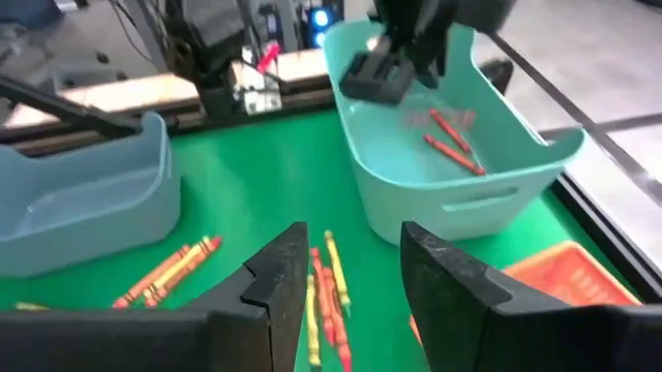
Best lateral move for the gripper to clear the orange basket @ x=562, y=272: left.
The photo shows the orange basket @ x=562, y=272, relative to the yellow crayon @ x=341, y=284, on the right.
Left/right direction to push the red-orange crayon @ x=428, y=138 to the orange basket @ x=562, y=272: right.
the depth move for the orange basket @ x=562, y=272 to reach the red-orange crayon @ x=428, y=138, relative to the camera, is farther
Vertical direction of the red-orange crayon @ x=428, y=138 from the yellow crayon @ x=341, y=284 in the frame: up
